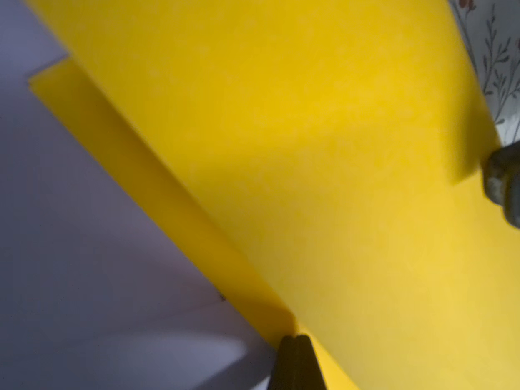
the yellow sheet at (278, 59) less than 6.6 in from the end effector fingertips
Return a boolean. True
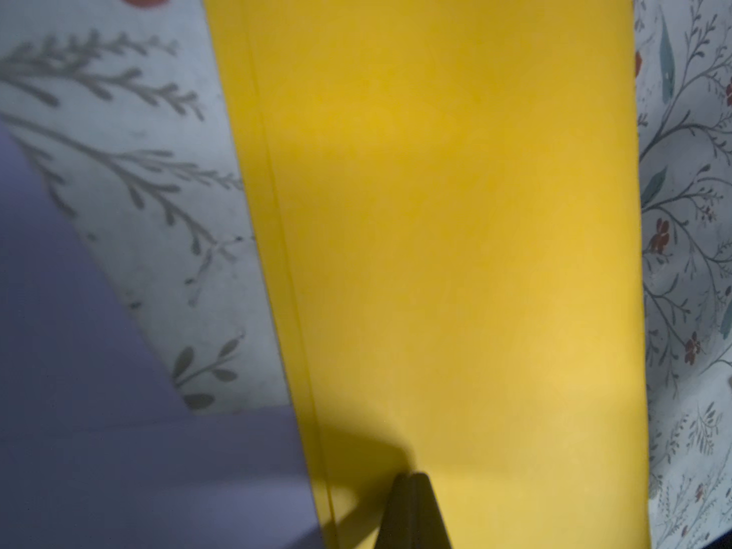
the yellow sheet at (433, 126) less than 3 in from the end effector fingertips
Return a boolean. False
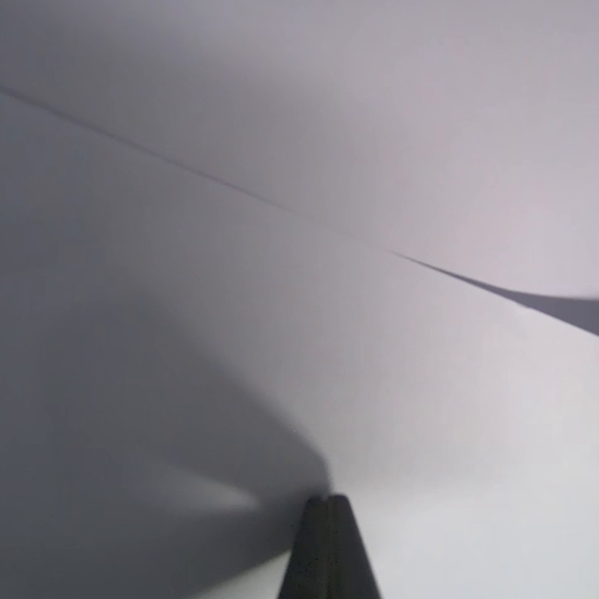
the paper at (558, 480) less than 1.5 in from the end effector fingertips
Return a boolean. False
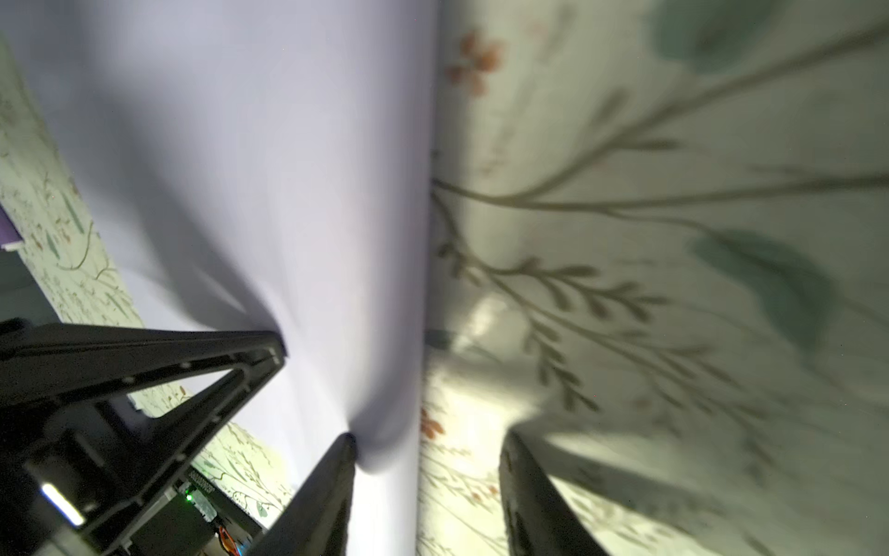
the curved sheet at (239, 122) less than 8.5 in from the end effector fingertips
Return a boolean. True
